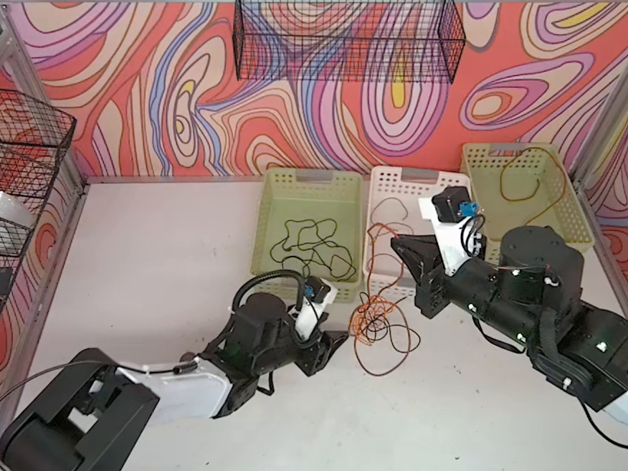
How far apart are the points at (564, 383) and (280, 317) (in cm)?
35.7
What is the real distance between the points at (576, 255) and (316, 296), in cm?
38.3
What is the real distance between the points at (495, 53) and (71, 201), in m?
1.001
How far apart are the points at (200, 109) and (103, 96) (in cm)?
20.0
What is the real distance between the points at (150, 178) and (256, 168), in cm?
25.5
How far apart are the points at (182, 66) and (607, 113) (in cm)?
91.3
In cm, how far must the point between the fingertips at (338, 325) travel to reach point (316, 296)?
13.8
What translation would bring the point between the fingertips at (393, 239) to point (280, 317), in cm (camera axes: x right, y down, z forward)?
-14.6, 10.6, 4.8
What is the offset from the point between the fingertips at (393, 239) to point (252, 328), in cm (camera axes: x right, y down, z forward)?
-18.2, 11.7, 2.5
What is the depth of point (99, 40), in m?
1.013
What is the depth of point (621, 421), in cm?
48.0
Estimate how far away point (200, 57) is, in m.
1.052
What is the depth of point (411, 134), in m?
1.205
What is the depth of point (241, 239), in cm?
110.3
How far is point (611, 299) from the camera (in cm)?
103.9
